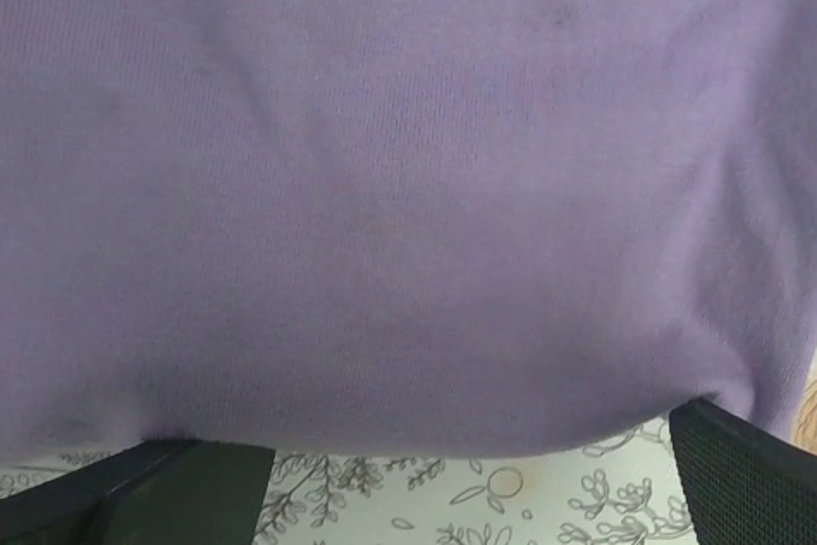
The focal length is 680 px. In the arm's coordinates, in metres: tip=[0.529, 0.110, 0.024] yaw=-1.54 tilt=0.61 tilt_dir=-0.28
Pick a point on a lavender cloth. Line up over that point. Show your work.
Lavender cloth: at (363, 181)
Going straight down, the gripper lands at: (467, 403)
Gap right in the image ≈ -0.021 m
Gap up in the image ≈ 0.049 m
Image right, in the arm's axes = (cos(yaw), sin(yaw)) = (cos(-1.54), sin(-1.54)) = (0.031, -1.000)
Image up, in the arm's axes = (-sin(yaw), cos(yaw)) = (1.000, 0.031)
Move = gap right * image right + gap up * image up = -0.021 * (0.031, -1.000) + 0.049 * (1.000, 0.031) = (0.048, 0.023) m
Goal = tip + move = (0.529, 0.110) + (0.048, 0.023) = (0.577, 0.133) m
Distance to move = sqrt(0.048^2 + 0.023^2) = 0.053 m
Lined up already (within 0.02 m)? 0.053 >= 0.02, so no
